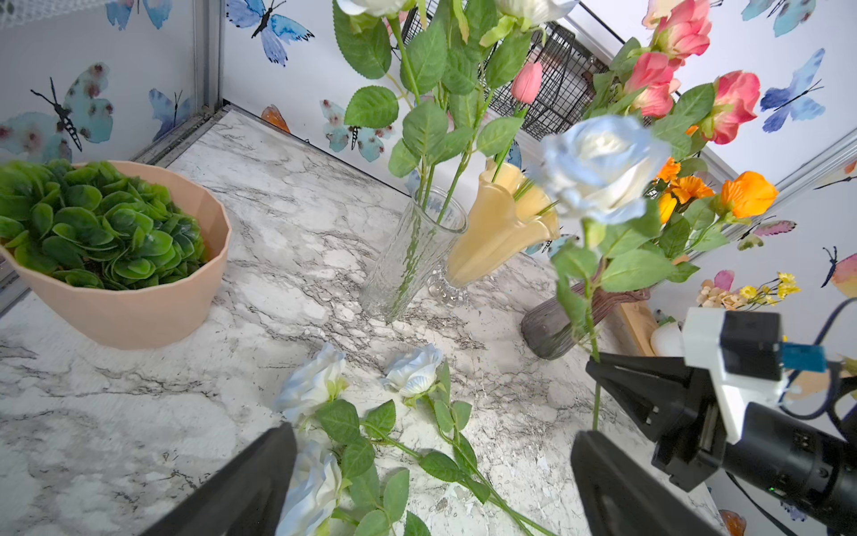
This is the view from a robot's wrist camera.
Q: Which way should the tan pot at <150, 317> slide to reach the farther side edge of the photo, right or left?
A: right
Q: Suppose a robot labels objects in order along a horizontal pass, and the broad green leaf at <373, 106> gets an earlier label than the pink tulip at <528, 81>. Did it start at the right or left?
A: left
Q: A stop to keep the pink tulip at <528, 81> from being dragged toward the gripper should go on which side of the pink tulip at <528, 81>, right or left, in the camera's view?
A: left
